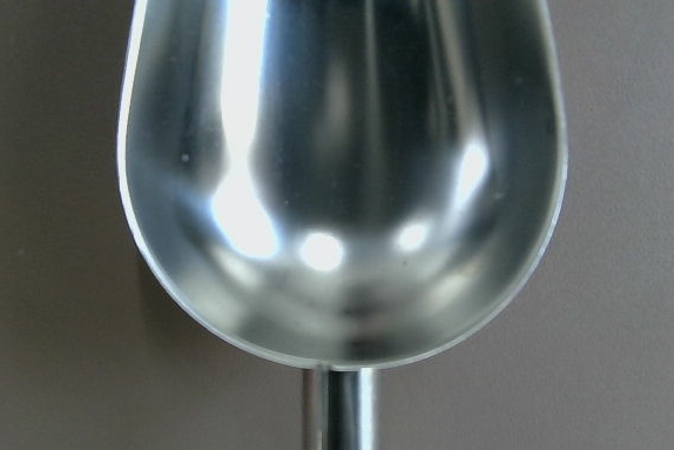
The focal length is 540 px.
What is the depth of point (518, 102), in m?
0.134
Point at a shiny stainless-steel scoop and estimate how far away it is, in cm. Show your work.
Position in the image: (343, 167)
Edges: (161, 281), (524, 281)
Apparent size = 524 - 161 = 363 px
True size ≈ 8.5 cm
Distance = focal length * true size / apparent size = 540 * 8.5 / 363 = 12.6 cm
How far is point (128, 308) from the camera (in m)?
0.166
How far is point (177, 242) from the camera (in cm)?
12.5
